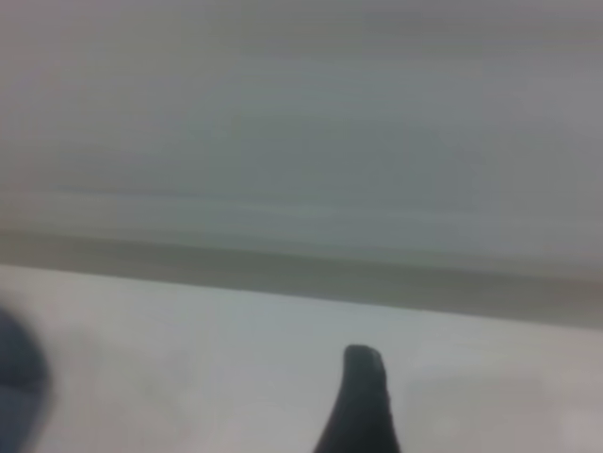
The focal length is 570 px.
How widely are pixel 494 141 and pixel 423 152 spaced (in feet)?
0.160

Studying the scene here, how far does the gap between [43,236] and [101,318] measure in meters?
0.116

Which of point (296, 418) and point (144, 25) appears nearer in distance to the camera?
point (144, 25)

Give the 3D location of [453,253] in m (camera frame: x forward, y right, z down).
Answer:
(0.513, 0.140, 0.019)

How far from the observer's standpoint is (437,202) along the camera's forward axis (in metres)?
0.466

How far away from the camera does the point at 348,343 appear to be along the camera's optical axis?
1.595 ft

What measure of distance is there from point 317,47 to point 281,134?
0.090 metres

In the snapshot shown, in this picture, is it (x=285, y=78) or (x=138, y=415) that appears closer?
(x=285, y=78)

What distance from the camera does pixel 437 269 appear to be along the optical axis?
1.710 feet

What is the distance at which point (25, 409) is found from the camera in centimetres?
48.2

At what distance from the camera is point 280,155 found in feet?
1.465

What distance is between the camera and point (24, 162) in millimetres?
508

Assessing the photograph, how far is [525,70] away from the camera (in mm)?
344

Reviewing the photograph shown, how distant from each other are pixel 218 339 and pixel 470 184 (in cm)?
24.5

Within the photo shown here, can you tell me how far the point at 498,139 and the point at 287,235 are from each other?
0.209 m

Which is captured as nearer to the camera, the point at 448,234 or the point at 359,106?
the point at 359,106

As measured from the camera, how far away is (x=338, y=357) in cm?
48.2

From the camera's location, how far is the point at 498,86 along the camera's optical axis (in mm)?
358

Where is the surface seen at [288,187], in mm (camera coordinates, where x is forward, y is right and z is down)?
(480, -7, -38)

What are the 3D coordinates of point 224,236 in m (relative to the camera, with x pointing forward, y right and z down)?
(0.544, -0.069, 0.004)

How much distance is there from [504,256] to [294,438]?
23.8cm
